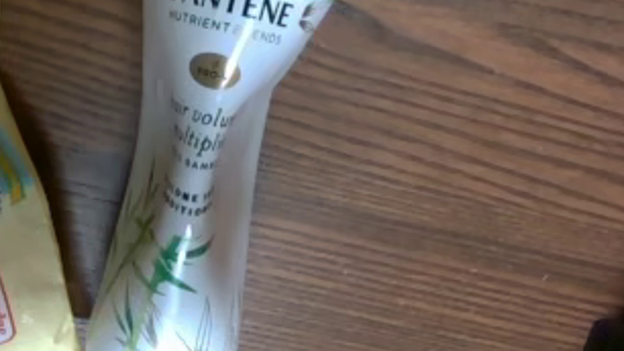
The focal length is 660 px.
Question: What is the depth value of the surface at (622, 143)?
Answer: 243 mm

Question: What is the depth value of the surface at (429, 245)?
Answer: 248 mm

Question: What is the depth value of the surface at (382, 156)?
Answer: 228 mm

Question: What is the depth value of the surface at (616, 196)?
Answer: 253 mm

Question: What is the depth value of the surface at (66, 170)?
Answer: 209 mm

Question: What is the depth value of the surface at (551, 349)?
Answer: 280 mm

